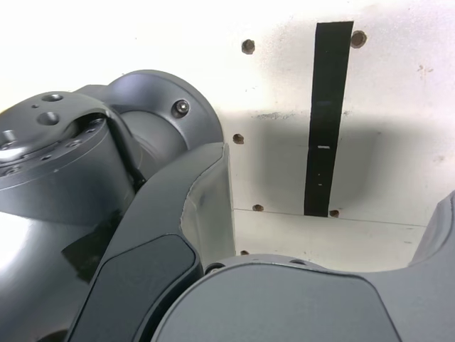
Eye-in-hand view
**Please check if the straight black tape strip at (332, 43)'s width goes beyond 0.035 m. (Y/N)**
N

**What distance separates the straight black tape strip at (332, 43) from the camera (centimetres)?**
16.3 cm

